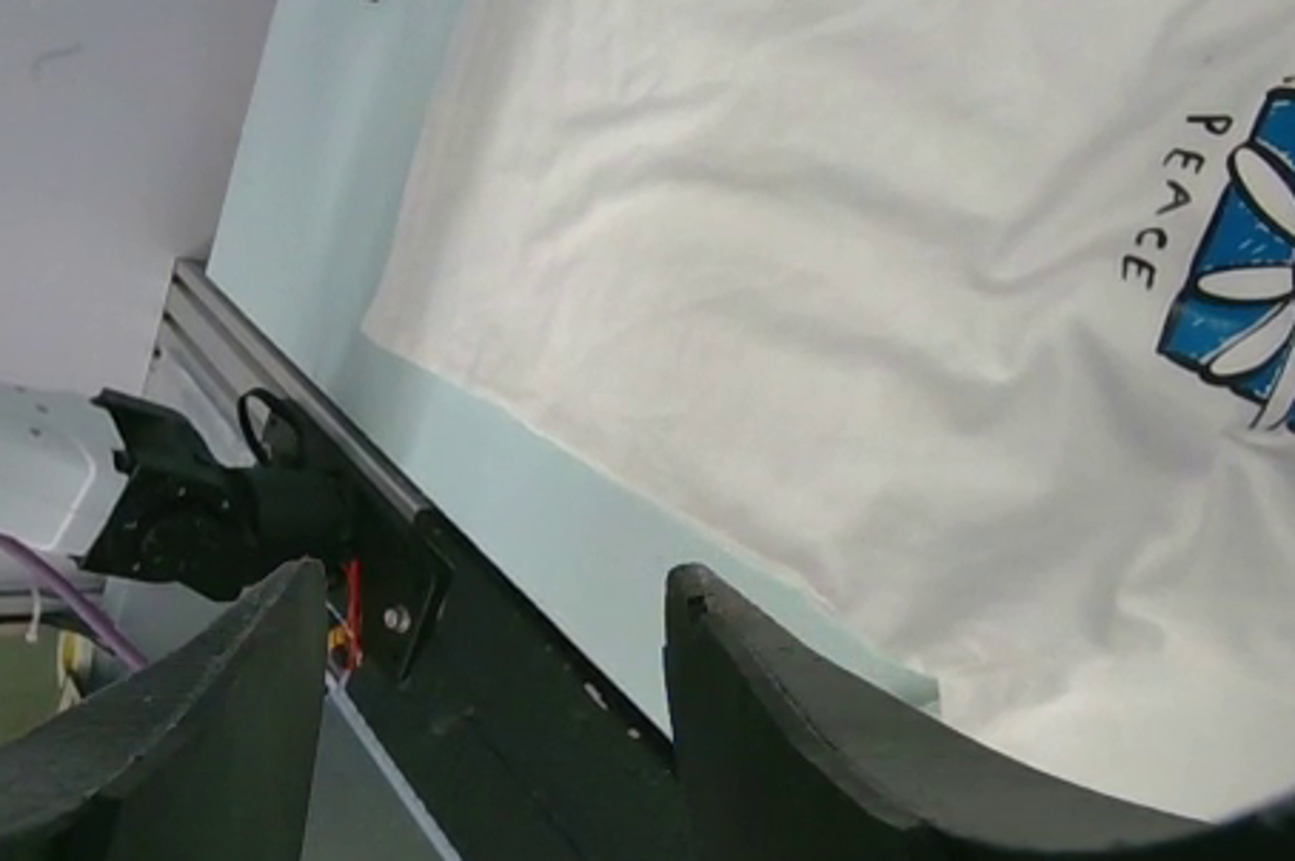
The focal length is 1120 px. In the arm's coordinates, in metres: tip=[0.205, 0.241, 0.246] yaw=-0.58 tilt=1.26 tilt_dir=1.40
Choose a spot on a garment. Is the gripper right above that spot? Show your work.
Garment: at (905, 183)
Going straight down, the gripper lands at: (1162, 602)
Offset right in the image: about -0.066 m
Offset up in the image: about 0.136 m
Image right, in the arm's axes = (cos(yaw), sin(yaw)) = (cos(-0.58), sin(-0.58)) = (0.836, -0.548)
Image up, in the arm's axes = (-sin(yaw), cos(yaw)) = (0.548, 0.836)
Move = offset right * image right + offset up * image up = -0.066 * (0.836, -0.548) + 0.136 * (0.548, 0.836) = (0.019, 0.150) m
Goal = tip + move = (0.205, 0.241) + (0.019, 0.150) = (0.224, 0.391) m
Length of the move = sqrt(0.019^2 + 0.150^2) = 0.151 m
Lined up (within 0.02 m)? 0.151 >= 0.02, so no
